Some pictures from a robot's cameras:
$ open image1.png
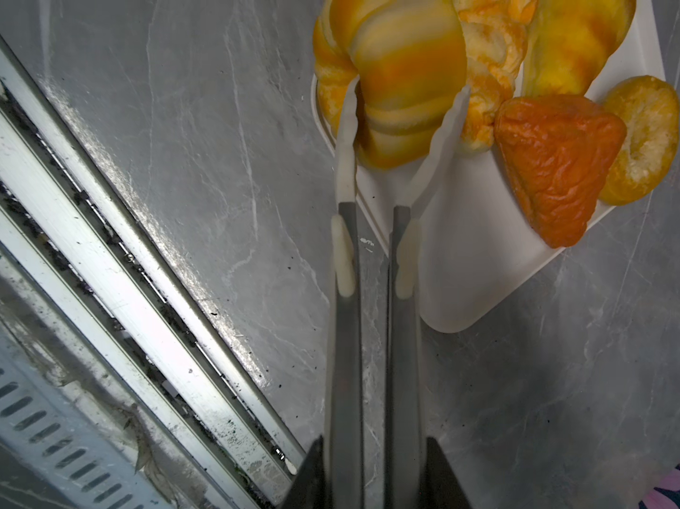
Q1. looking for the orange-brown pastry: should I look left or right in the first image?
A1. right

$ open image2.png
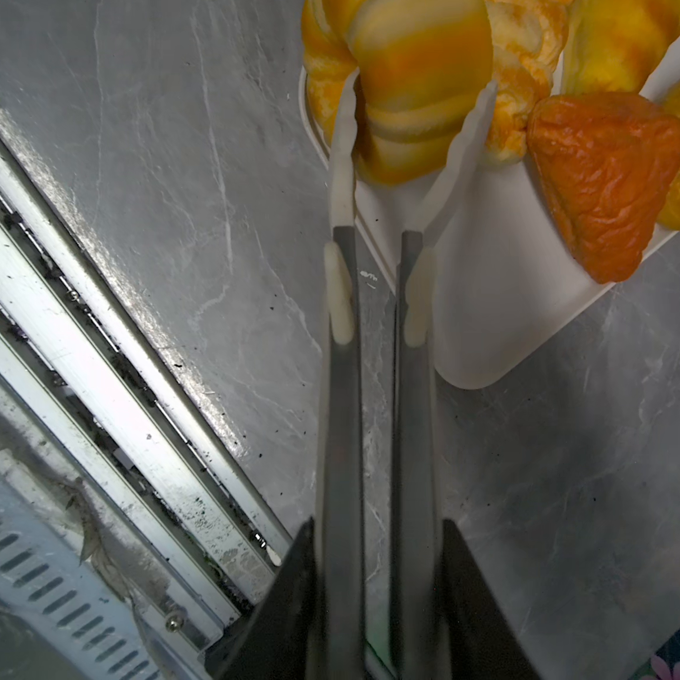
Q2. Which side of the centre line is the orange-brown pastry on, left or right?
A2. right

